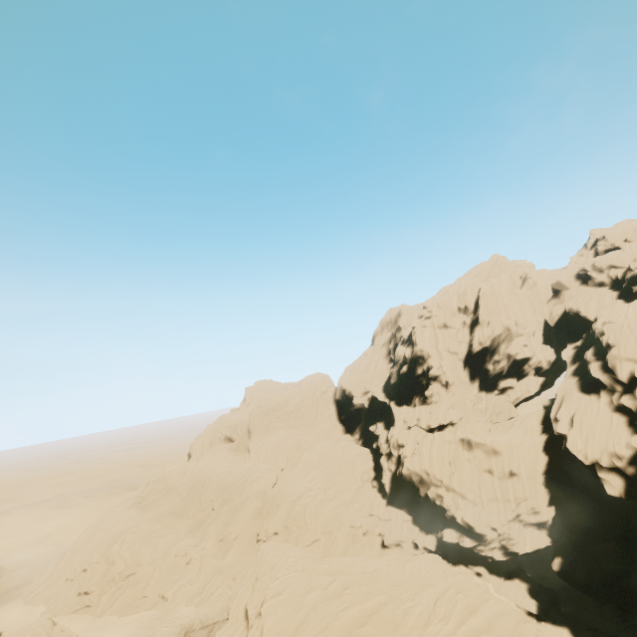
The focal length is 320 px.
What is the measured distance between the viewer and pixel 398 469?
4844cm

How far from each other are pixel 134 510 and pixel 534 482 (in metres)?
58.1

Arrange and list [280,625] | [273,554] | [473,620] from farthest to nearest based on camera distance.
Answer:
[273,554] > [473,620] > [280,625]

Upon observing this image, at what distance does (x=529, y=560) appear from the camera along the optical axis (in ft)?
138

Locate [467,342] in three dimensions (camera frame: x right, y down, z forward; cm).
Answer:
(2329, 382, 4984)

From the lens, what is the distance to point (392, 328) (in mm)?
73812

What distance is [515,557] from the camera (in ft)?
142

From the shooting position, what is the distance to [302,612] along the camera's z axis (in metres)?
23.8

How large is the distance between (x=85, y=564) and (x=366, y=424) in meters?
49.2

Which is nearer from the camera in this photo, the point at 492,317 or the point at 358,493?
the point at 492,317

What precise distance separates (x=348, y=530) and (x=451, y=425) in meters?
22.9

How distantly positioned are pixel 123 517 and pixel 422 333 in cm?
5423

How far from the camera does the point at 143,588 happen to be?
44344 mm

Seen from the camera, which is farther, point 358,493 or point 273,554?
point 358,493

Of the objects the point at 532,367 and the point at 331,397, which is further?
the point at 331,397

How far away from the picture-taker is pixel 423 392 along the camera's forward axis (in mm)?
51594

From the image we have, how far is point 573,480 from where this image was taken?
37875 mm

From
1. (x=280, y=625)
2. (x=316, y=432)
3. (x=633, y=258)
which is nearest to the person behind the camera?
(x=280, y=625)

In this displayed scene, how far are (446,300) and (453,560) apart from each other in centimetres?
3682

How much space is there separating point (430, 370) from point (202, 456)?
5773 centimetres

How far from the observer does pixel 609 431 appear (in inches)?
1379

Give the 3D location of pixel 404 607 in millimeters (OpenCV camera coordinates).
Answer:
(6859, 23036, 25375)

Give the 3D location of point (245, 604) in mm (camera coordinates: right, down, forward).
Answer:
(-6568, 25690, 28594)
